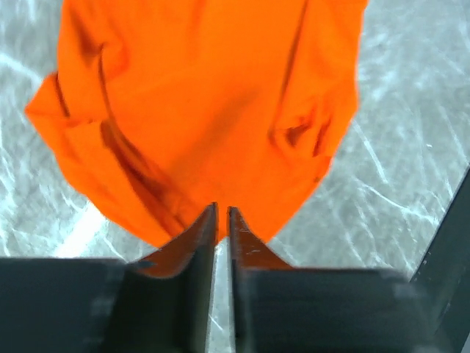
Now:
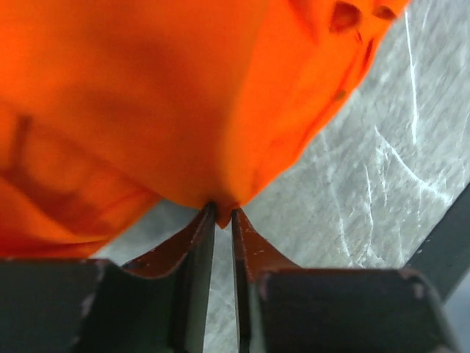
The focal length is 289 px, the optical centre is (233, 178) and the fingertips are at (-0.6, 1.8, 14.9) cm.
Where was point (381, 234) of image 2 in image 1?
[382, 246]
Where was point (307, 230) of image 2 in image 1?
[324, 239]
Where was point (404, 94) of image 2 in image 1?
[367, 156]
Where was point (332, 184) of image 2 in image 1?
[333, 210]
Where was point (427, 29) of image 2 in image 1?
[369, 122]
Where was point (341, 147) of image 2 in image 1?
[334, 188]
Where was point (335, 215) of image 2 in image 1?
[341, 230]
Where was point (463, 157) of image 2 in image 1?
[432, 189]
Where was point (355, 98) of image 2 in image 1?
[335, 161]
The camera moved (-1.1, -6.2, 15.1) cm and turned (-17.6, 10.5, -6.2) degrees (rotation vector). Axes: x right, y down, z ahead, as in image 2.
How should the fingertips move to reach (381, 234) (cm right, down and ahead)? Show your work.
Same point in image 1: (382, 246)
Lens distortion: small
With the camera's turn undone = (382, 246) rotated by (17.6, -10.5, 6.2) degrees = (314, 166)
Shift in y = 166 - 234 = -68 px
Pixels from centre = 166 - 178 = -12 px
Depth = (focal length × move down - pixels from centre × move ahead) / shift = (289 × (-6.2) - (-12) × 15.1) / (-68) = (-1791.8 - (-181.2)) / (-68) = -1610.6 / (-68) = 23.7 cm
Right of the camera ≈ 12.3 cm
Down from the camera ≈ 4.7 cm
From the fingertips = (right, down, depth) - fingertips = (12.3, 4.7, 23.7) - (-0.6, 1.8, 14.9) = (12.9, 2.9, 8.8) cm
Between the fingers? no
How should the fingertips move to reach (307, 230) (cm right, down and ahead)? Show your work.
Same point in image 1: (324, 239)
Lens distortion: small
With the camera's turn undone = (324, 239) rotated by (17.6, -10.5, 6.2) degrees = (265, 155)
Shift in y = 155 - 230 = -75 px
Pixels from centre = 155 - 178 = -23 px
Depth = (focal length × move down - pixels from centre × move ahead) / shift = (289 × (-6.2) - (-23) × 15.1) / (-75) = (-1791.8 - (-347.3)) / (-75) = -1444.5 / (-75) = 19.3 cm
Right of the camera = (x - centre x) × depth / focal length = (307 - 233) × 19.3 / 289 = 4.9 cm
Down from the camera = (y - centre y) × depth / focal length = (230 - 178) × 19.3 / 289 = 3.5 cm
From the fingertips = (right, down, depth) - fingertips = (4.9, 3.5, 19.3) - (-0.6, 1.8, 14.9) = (5.5, 1.7, 4.4) cm
Between the fingers? no
